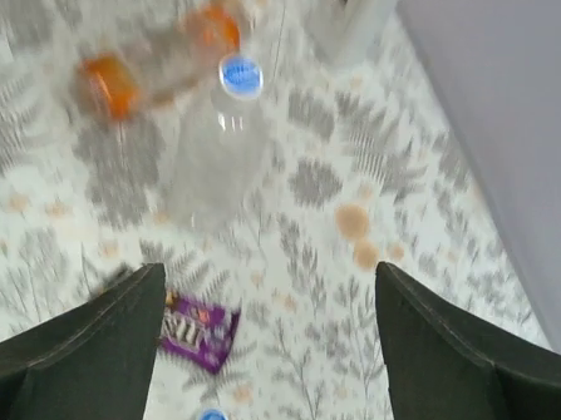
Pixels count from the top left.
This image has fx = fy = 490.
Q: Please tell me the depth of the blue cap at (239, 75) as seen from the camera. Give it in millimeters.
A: Its depth is about 310 mm.
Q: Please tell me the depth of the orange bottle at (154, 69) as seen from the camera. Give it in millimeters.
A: Its depth is about 492 mm.
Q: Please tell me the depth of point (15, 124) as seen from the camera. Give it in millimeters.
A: Its depth is about 477 mm.
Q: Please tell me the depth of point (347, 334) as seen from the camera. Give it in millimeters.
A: Its depth is about 489 mm.
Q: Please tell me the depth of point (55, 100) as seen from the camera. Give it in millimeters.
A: Its depth is about 499 mm.
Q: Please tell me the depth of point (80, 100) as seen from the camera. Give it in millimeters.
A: Its depth is about 507 mm.
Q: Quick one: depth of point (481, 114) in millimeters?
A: Close to 616 mm.
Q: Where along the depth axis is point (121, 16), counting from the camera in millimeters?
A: It's about 563 mm away.
